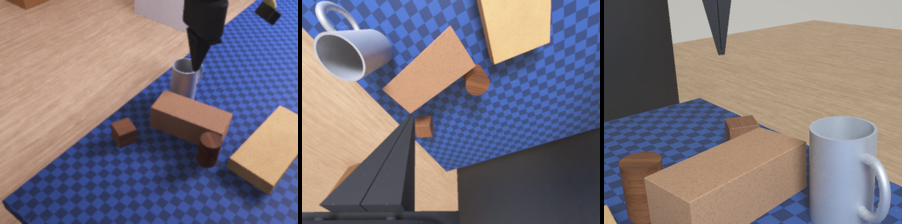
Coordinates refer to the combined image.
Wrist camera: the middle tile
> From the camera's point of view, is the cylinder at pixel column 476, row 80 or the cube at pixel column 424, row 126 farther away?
The cube is further.
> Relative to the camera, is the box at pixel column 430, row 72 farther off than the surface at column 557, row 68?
No
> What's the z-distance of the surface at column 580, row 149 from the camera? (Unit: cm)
46.7 cm from the camera.
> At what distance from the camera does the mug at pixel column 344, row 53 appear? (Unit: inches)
I'd say 8.7 in.
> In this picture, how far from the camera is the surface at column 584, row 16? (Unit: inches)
9.0 in, roughly.
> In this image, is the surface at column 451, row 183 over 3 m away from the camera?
No
